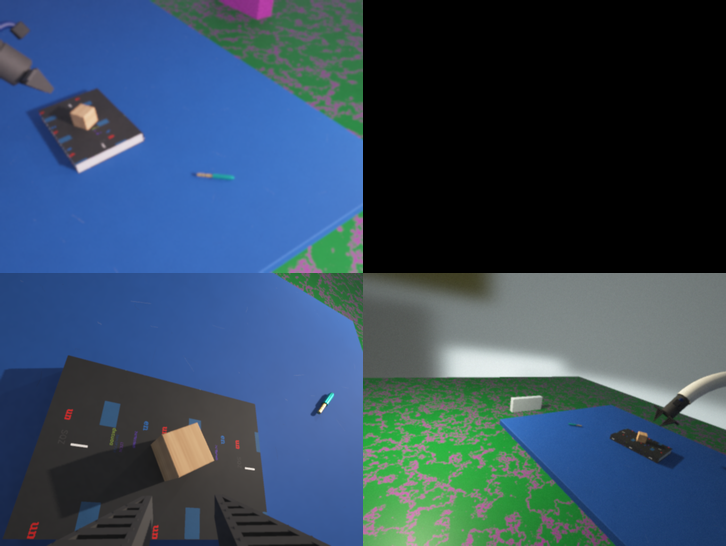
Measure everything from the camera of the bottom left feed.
Query: how much do we translate the arm in the plane perpendicular to the gripper's axis to target the plug
Give it in mm.
Result: 254 mm right; 13 mm up.
Query: Which way is the cube from the fingertips, left or right, and how far in mm?
Result: 1 mm left.
Query: How far ahead of the fingertips is the cube, measured along the gripper's pointing direction in mm?
Result: ~72 mm.
Query: From the fingertips, how far forward (along the gripper axis) is the plug in mm?
Result: ~272 mm.
